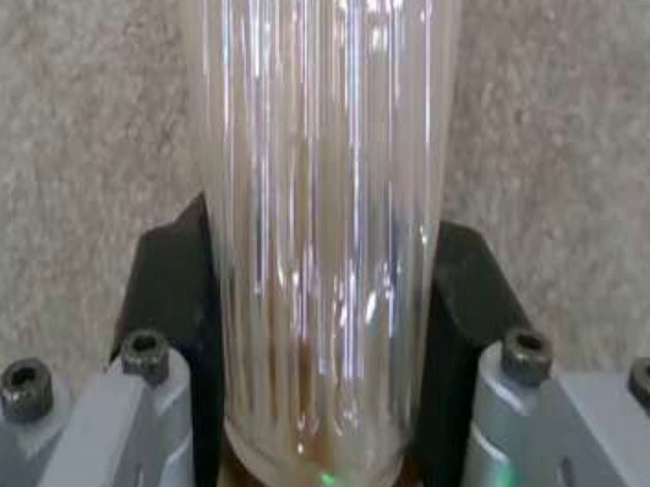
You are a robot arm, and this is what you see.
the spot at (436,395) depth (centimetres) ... 10.1
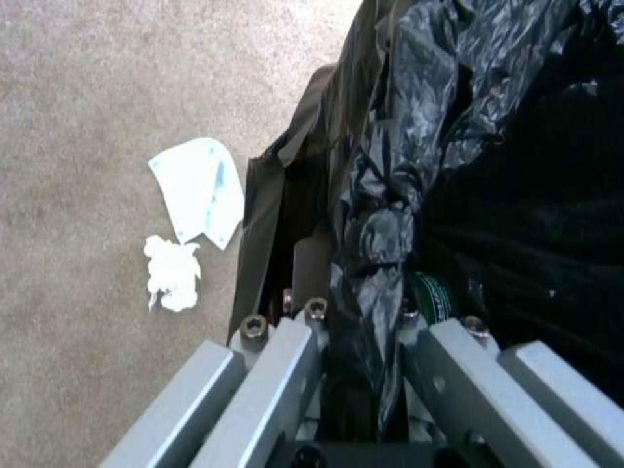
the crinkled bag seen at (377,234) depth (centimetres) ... 9.7
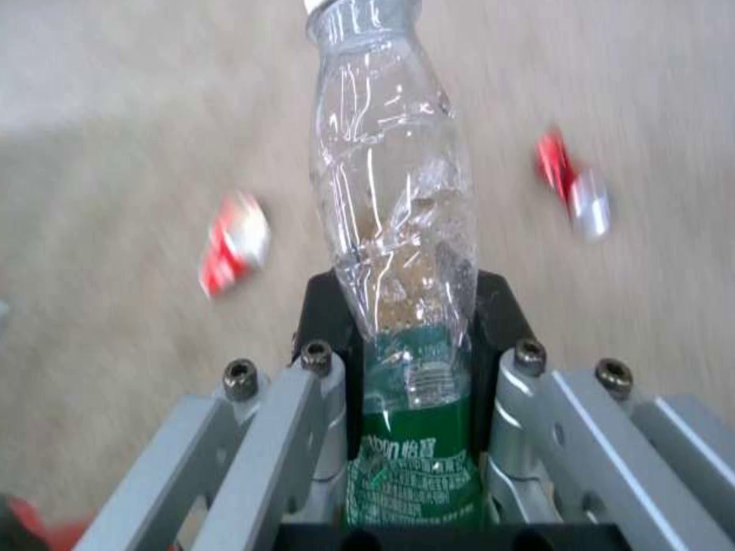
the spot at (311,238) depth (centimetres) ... 69.1
